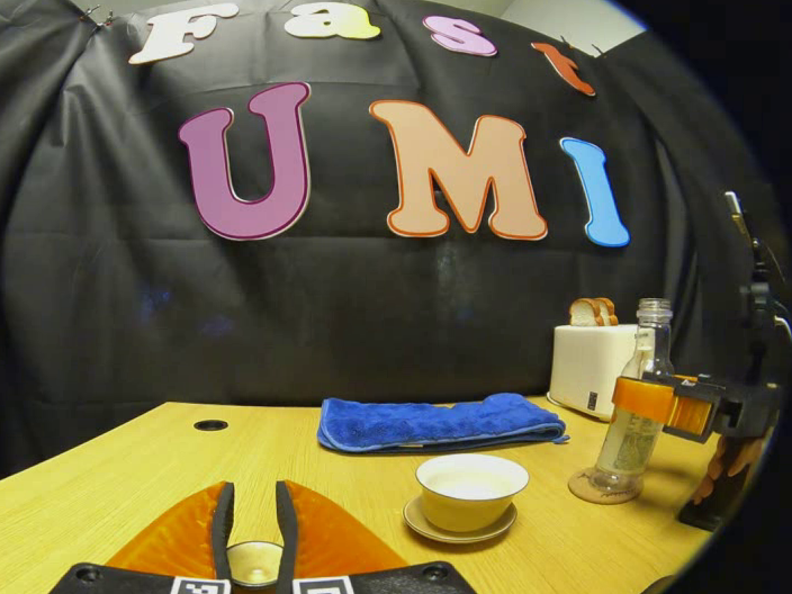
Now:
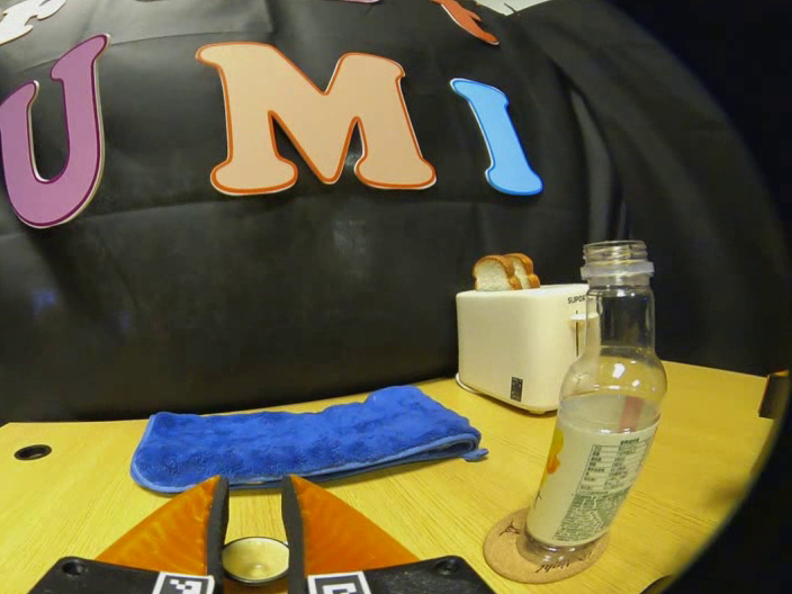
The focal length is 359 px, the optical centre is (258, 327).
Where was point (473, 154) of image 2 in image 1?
[575, 209]
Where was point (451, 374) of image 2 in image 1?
[543, 390]
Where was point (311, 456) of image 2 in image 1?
[459, 427]
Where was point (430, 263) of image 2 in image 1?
[538, 300]
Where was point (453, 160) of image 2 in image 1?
[561, 214]
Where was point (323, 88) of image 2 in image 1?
[466, 149]
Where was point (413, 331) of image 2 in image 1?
[520, 352]
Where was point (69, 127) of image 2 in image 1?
[273, 160]
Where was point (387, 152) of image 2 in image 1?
[513, 208]
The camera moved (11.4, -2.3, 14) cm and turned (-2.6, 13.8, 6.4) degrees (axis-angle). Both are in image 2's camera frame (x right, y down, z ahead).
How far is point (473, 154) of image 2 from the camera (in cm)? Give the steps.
In image 1: (575, 209)
Lens distortion: too large to triangulate
Estimated depth ≈ 47.4 cm
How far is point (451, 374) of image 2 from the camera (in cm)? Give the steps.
In image 1: (543, 390)
Lens distortion: too large to triangulate
Estimated depth ≈ 54.1 cm
